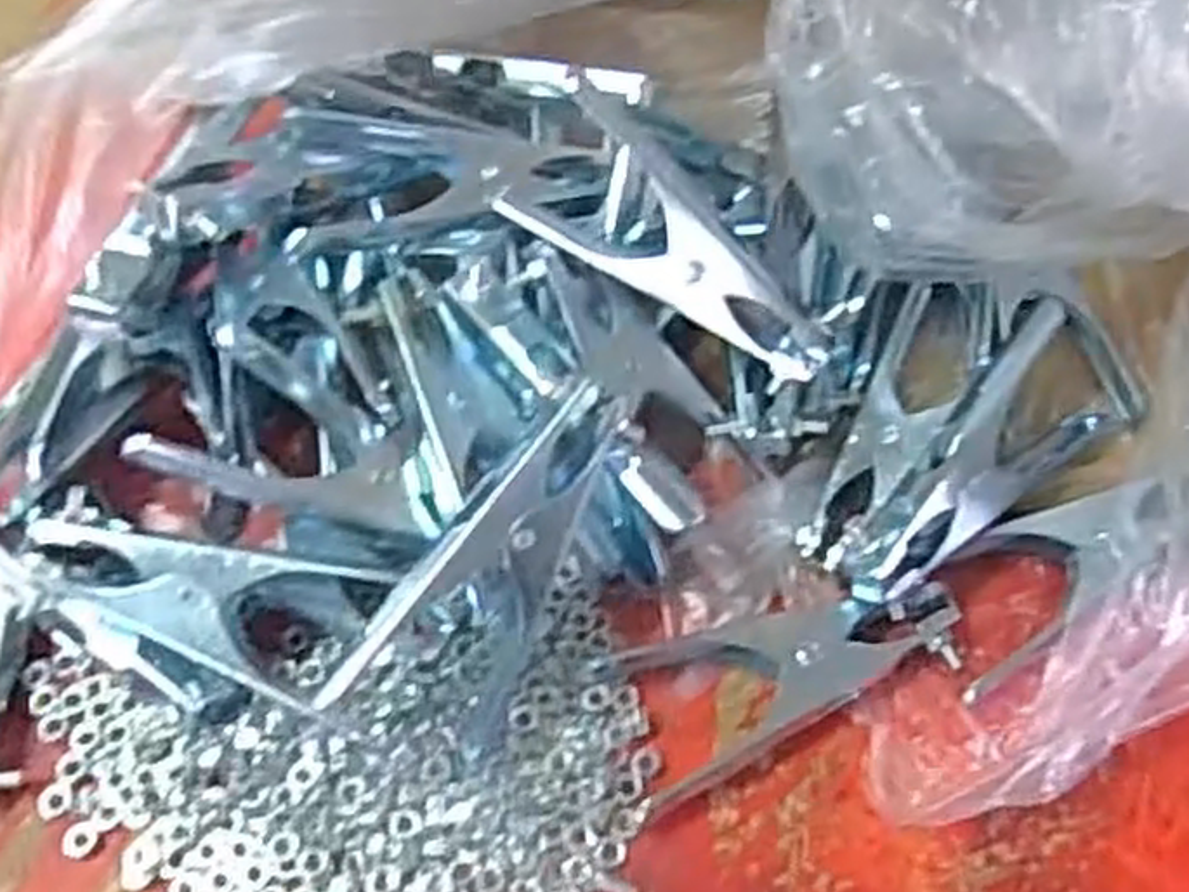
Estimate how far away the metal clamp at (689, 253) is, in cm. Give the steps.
Opposite edges: (582, 80), (810, 379)
Real size ≈ 13.9 cm
Size in the image = √((810 − 582)² + (379 − 80)²) = 376 px
Focal length ≈ 1230 px
Distance = focal length × real size ÷ size in the image = 1230 × 13.9 ÷ 376 = 45.5 cm
